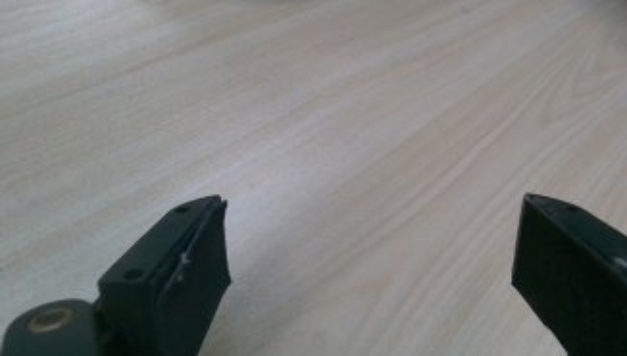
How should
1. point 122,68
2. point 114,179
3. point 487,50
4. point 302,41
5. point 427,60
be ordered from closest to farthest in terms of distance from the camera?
point 114,179 → point 122,68 → point 302,41 → point 427,60 → point 487,50

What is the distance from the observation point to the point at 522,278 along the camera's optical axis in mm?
95

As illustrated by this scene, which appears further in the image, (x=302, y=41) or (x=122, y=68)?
(x=302, y=41)

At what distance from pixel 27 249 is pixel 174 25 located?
0.339 feet

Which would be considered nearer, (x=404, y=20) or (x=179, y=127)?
(x=179, y=127)

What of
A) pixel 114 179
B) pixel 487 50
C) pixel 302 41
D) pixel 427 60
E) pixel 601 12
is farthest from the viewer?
pixel 601 12

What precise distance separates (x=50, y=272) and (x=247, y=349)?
0.061 meters

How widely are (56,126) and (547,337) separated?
196mm

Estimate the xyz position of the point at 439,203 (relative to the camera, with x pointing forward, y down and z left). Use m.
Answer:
(0.175, 0.011, -0.054)

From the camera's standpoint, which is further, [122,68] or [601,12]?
[601,12]

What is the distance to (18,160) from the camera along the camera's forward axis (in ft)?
0.441

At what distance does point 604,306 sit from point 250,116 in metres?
0.133

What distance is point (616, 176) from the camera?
0.218 meters

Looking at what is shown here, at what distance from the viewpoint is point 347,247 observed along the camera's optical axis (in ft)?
0.501

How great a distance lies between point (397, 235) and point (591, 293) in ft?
0.300

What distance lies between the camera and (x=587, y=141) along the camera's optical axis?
0.738 ft

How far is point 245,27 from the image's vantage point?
19.0 centimetres

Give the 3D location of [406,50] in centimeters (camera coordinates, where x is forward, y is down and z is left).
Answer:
(21.5, -6.5, -4.8)

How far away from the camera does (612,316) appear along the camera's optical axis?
6.7 centimetres

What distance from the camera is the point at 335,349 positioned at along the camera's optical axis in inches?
5.28

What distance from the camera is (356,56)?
202mm

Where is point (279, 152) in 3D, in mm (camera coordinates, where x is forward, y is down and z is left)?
(164, -10, 13)

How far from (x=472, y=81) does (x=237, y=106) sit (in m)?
0.127
